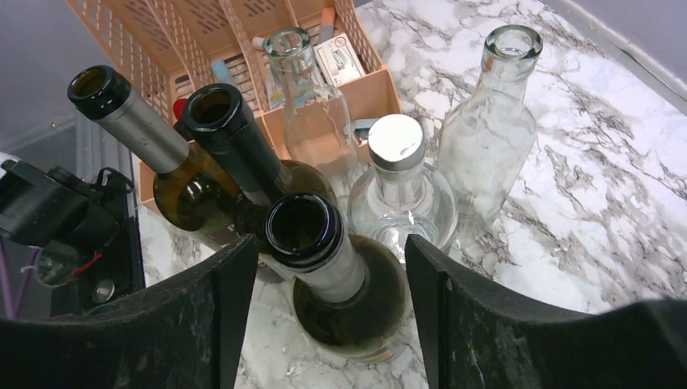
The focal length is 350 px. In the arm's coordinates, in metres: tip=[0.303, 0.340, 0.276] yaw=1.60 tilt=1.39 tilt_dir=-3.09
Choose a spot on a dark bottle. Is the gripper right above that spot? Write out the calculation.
Dark bottle: at (352, 296)
Where the gripper would land: (333, 241)
Error right in the image ≈ 0.003 m
Error up in the image ≈ -0.014 m
Image right, in the arm's axes = (cos(yaw), sin(yaw)) = (cos(1.60), sin(1.60)) = (-0.029, 1.000)
Image up, in the arm's axes = (-sin(yaw), cos(yaw)) = (-1.000, -0.029)
Move = error right × image right + error up × image up = 0.003 × (-0.029, 1.000) + (-0.014) × (-1.000, -0.029) = (0.014, 0.003) m
Goal = tip + move = (0.303, 0.340) + (0.014, 0.003) = (0.317, 0.343) m
Length of the move = √(0.014² + 0.003²) = 0.014 m
Lined up (within 0.02 m)? 0.014 < 0.02, so yes
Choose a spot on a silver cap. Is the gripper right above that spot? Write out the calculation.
Silver cap: at (397, 137)
Where the gripper would land: (333, 241)
Error right in the image ≈ 0.032 m
Error up in the image ≈ 0.071 m
Image right, in the arm's axes = (cos(yaw), sin(yaw)) = (cos(1.60), sin(1.60)) = (-0.029, 1.000)
Image up, in the arm's axes = (-sin(yaw), cos(yaw)) = (-1.000, -0.029)
Move = error right × image right + error up × image up = 0.032 × (-0.029, 1.000) + 0.071 × (-1.000, -0.029) = (-0.072, 0.030) m
Goal = tip + move = (0.303, 0.340) + (-0.072, 0.030) = (0.231, 0.370) m
Length of the move = √((-0.072)² + 0.030²) = 0.078 m
Lined up (within 0.02 m)? 0.078 ≥ 0.02, so no
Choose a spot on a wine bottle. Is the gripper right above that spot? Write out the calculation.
Wine bottle: at (218, 117)
Where the gripper would land: (333, 241)
Error right in the image ≈ -0.049 m
Error up in the image ≈ 0.053 m
Image right, in the arm's axes = (cos(yaw), sin(yaw)) = (cos(1.60), sin(1.60)) = (-0.029, 1.000)
Image up, in the arm's axes = (-sin(yaw), cos(yaw)) = (-1.000, -0.029)
Move = error right × image right + error up × image up = -0.049 × (-0.029, 1.000) + 0.053 × (-1.000, -0.029) = (-0.052, -0.051) m
Goal = tip + move = (0.303, 0.340) + (-0.052, -0.051) = (0.251, 0.289) m
Length of the move = √((-0.052)² + (-0.051)²) = 0.073 m
Lined up (within 0.02 m)? 0.073 ≥ 0.02, so no
